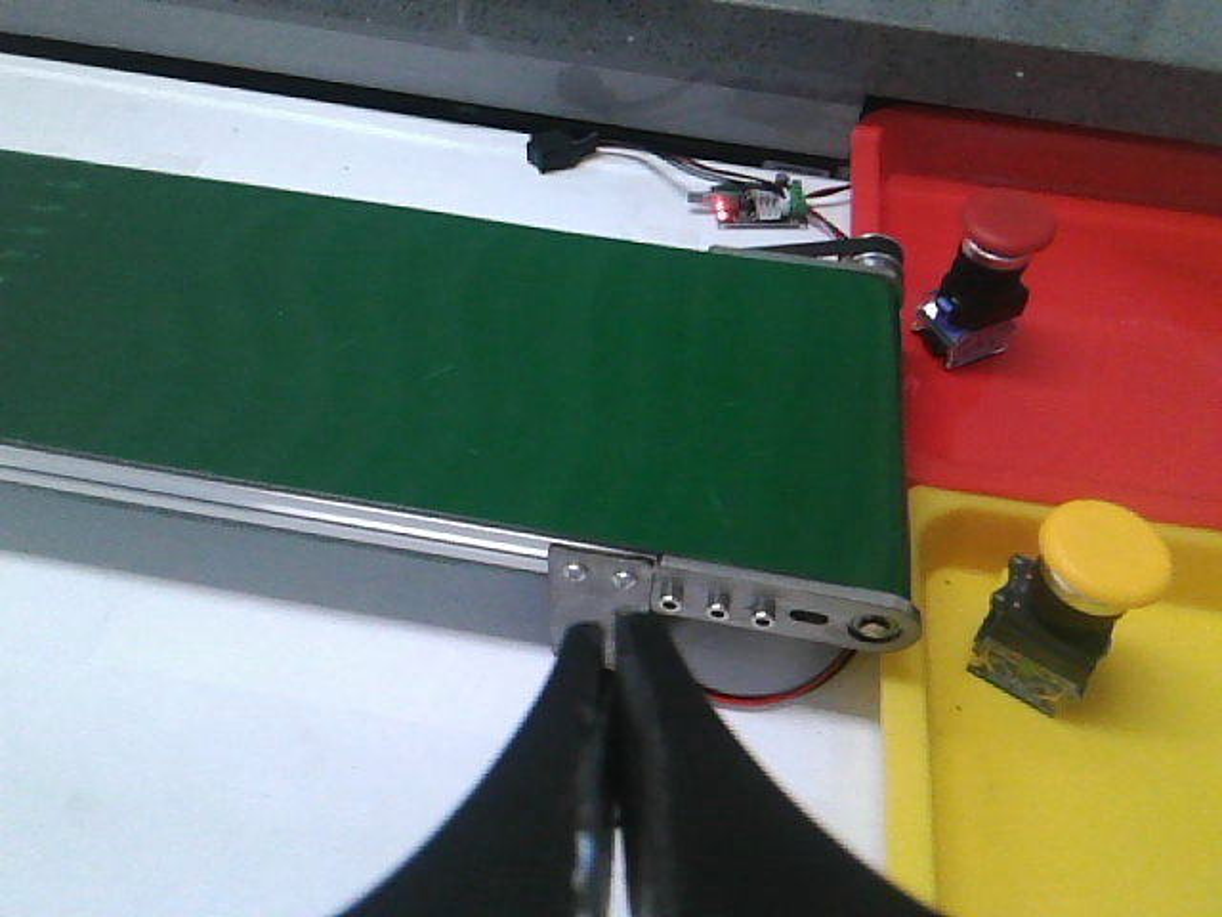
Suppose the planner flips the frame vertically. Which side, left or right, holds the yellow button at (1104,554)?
right

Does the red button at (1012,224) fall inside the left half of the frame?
no

